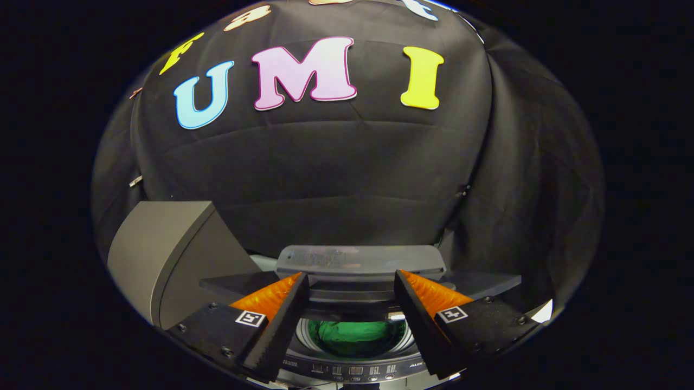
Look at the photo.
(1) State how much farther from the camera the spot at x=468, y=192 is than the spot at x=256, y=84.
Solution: by 291 millimeters
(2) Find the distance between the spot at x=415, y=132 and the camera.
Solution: The camera is 573 millimeters from the spot at x=415, y=132.
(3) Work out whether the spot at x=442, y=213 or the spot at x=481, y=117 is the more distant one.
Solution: The spot at x=442, y=213.
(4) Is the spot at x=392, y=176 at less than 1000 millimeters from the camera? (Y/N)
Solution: Y
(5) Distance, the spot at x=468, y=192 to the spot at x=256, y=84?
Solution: Around 1035 millimeters.
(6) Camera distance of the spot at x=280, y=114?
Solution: The depth is 504 millimeters.
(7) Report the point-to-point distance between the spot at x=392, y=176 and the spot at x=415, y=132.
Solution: It comes to 213 millimeters.
